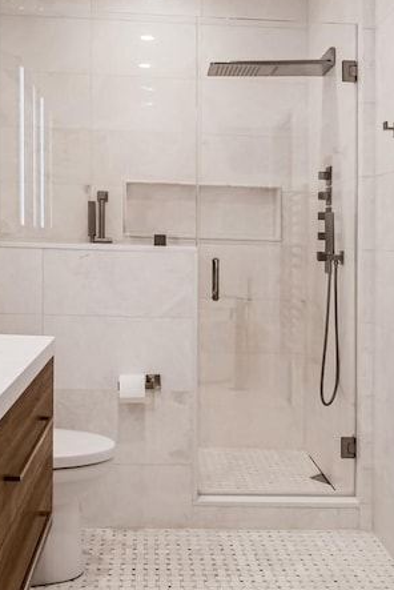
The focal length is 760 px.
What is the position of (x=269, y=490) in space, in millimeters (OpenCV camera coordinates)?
(294, 784, 3198)

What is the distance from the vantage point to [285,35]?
3.15 metres

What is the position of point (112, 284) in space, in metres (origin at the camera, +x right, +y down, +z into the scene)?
(-0.34, -0.05, 3.07)

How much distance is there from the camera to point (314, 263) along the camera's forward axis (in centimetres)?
315

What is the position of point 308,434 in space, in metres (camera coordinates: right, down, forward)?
(0.46, 0.57, 3.24)

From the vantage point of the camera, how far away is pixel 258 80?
10.1 feet

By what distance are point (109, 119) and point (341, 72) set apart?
97 cm

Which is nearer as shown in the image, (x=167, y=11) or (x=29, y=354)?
(x=29, y=354)

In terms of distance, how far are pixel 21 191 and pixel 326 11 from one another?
168cm

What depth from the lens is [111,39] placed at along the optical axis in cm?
315

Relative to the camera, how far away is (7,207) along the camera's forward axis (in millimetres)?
3090

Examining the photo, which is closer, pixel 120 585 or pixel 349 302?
pixel 120 585

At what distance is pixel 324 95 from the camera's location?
310cm

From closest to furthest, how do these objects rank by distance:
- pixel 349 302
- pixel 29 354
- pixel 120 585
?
pixel 29 354
pixel 120 585
pixel 349 302

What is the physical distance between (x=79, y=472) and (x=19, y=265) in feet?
2.98

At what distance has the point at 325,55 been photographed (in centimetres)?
311

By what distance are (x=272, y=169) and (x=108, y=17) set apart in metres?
0.98

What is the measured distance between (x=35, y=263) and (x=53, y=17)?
105 centimetres

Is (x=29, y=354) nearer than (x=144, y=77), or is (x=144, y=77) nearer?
(x=29, y=354)

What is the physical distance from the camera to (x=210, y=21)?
123 inches

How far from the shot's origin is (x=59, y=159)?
311 cm

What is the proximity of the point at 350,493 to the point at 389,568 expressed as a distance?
1.37ft

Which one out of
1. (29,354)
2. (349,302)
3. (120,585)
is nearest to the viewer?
(29,354)
